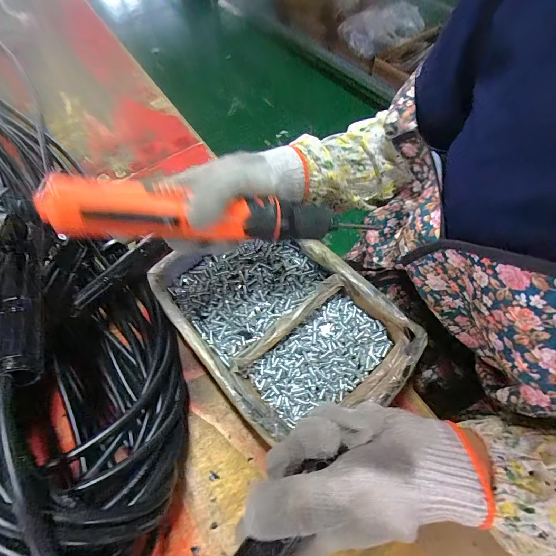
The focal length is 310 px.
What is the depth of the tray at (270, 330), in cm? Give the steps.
Edges: (148, 273), (424, 349)
Actual size parallel to the image plane: about 30.1 cm
Size in pixels = sqrt((424 - 148)^2 + (349 - 273)^2) = 286 px
Depth = focal length * actual size / size in pixels = 310 * 30.1 / 286 = 32.6 cm
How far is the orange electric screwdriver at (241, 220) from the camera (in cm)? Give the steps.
Edges: (32, 198), (375, 229)
Actual size parallel to the image plane: about 28.9 cm
Size in pixels = sqrt((375 - 32)^2 + (229 - 198)^2) = 344 px
Depth = focal length * actual size / size in pixels = 310 * 28.9 / 344 = 26.0 cm
